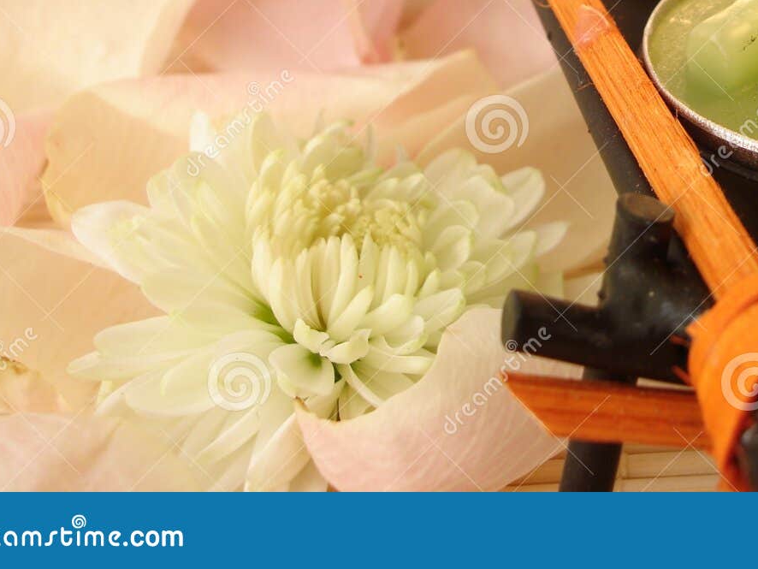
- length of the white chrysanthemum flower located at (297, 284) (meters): 0.04
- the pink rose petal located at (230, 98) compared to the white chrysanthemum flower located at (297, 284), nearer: white chrysanthemum flower
